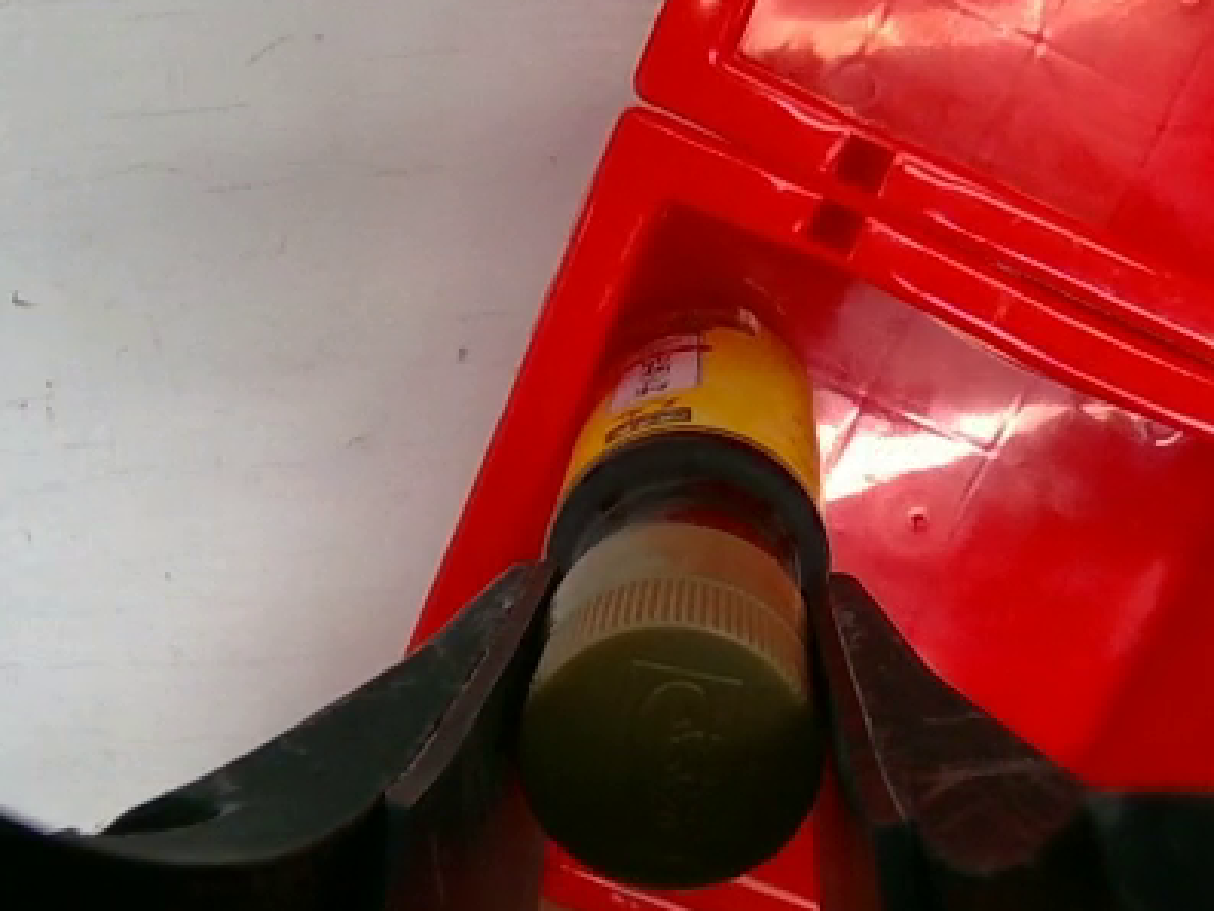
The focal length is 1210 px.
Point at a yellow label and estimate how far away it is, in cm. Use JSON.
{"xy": [729, 380], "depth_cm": 17.4}
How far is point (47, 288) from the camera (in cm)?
25.5
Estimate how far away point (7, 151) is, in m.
0.246
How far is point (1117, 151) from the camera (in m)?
0.246
